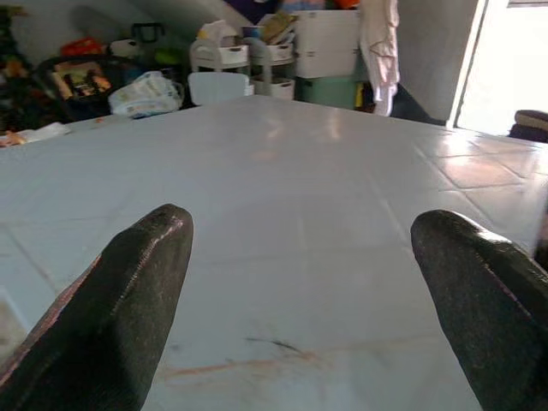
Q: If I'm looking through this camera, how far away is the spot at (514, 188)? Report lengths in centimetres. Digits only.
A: 45.9
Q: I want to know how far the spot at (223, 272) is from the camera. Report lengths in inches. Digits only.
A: 12.1
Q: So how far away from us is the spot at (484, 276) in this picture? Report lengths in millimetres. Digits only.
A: 71
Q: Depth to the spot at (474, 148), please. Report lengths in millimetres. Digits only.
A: 597
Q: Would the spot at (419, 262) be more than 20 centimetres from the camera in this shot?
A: No
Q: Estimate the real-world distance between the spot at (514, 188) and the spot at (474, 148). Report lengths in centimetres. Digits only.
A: 15.9
